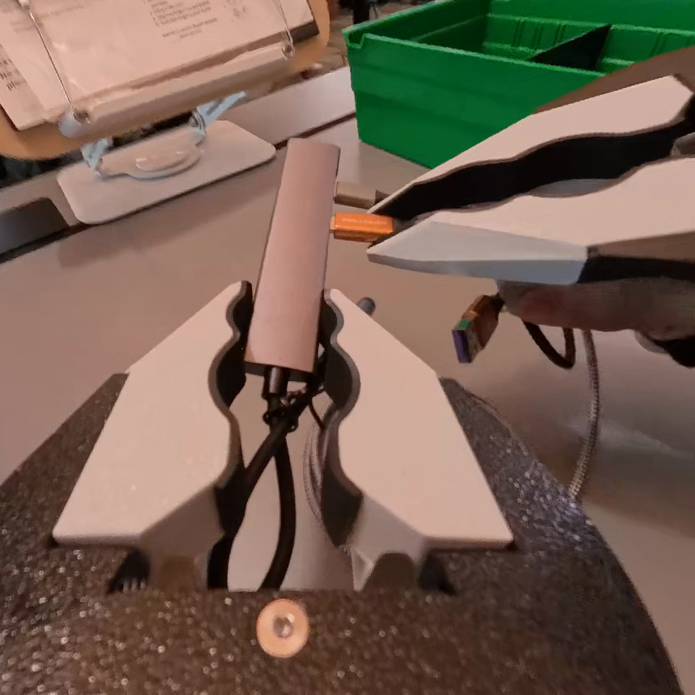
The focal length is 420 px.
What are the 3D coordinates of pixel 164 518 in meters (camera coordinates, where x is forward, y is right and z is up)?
(0.063, -0.029, -0.026)

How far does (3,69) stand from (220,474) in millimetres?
355

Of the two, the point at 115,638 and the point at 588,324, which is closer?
the point at 115,638

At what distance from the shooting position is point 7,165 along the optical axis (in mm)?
1955

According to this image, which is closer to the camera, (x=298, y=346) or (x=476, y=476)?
(x=476, y=476)

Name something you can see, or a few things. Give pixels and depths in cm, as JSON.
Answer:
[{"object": "slim grey USB hub", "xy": [298, 252], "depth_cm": 13.8}, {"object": "desk", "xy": [65, 285], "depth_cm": 31.6}]

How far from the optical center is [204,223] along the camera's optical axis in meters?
0.37

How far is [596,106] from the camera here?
15.1 centimetres

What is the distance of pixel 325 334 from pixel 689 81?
0.452 feet

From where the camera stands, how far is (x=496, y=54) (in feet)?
1.68

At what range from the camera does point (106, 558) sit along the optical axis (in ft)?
0.19

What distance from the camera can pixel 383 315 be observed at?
286mm

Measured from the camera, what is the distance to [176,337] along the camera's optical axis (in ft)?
0.33

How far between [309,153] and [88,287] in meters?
0.25

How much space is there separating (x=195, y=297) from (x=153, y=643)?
0.28 metres

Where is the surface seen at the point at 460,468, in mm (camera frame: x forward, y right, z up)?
(79, 19, -21)

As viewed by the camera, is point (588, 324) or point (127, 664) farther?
point (588, 324)

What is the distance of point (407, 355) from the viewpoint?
0.10 metres
